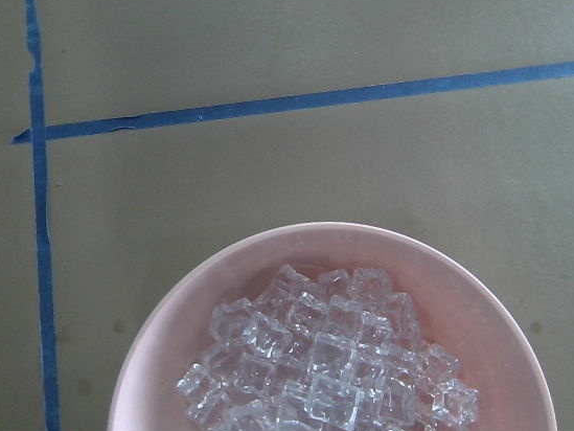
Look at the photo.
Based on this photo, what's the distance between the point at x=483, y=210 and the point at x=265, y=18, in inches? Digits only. 8.0
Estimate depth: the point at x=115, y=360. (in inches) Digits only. 12.6
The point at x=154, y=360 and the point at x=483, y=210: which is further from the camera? point at x=483, y=210
